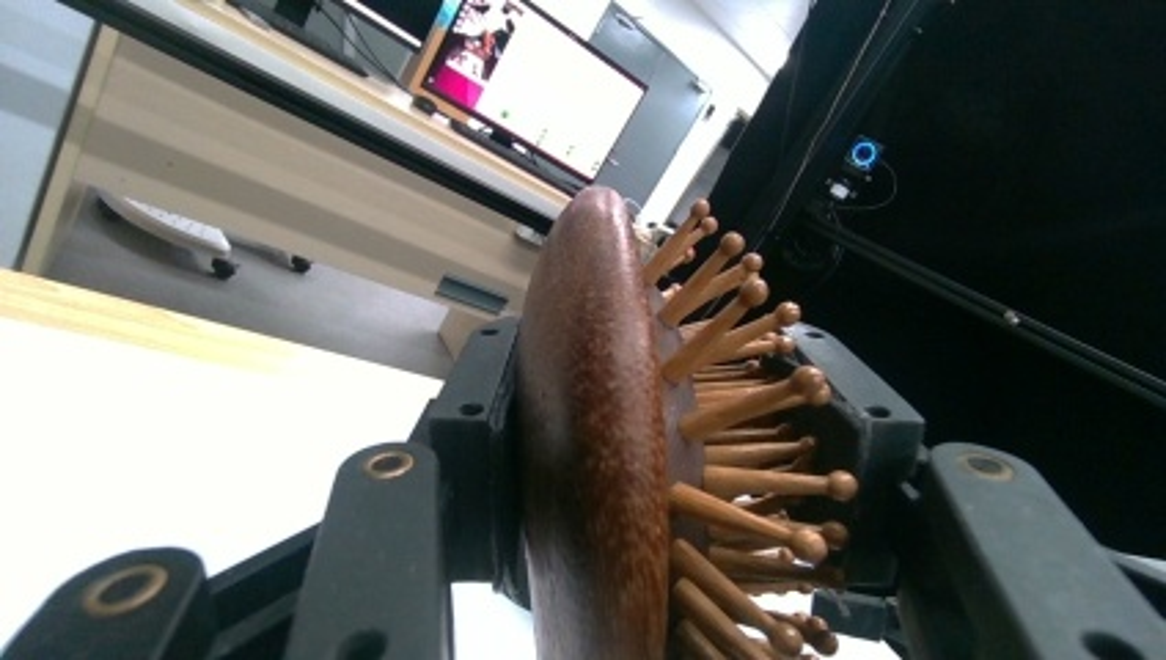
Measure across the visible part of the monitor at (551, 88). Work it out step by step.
True span ≈ 63.5 cm
Endpoints: (433, 32), (626, 125)
Span in pixels = sqrt((626 - 433)^2 + (125 - 32)^2) = 214 px
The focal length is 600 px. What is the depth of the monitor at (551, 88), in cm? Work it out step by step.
Depth = focal length * true span / span in pixels = 600 * 63.5 / 214 = 178.0 cm
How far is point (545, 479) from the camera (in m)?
0.074
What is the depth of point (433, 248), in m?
1.545
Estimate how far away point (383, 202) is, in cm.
142.2
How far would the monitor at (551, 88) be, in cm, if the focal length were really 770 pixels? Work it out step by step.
Depth = focal length * true span / span in pixels = 770 * 63.5 / 214 = 228.5 cm
